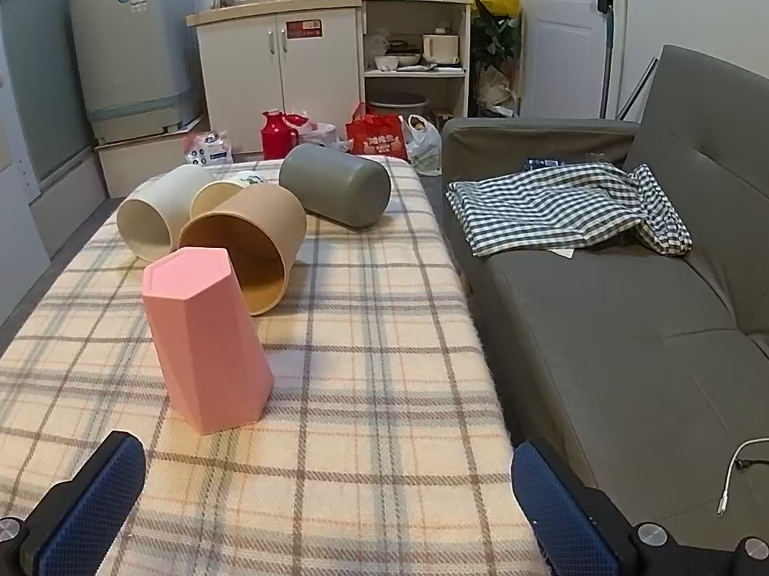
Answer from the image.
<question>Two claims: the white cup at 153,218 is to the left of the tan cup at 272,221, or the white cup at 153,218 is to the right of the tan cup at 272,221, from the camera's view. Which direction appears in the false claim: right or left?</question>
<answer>right</answer>
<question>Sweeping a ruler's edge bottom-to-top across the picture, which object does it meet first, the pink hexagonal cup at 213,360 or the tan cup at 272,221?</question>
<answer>the pink hexagonal cup</answer>
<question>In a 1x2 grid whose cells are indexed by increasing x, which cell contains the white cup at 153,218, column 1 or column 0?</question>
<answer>column 0</answer>
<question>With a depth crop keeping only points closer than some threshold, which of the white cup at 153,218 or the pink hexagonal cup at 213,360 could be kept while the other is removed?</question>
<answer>the pink hexagonal cup</answer>
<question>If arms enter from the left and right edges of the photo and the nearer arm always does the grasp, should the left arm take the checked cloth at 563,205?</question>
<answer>no</answer>
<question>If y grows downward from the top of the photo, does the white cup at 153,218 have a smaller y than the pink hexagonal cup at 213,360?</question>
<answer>yes</answer>
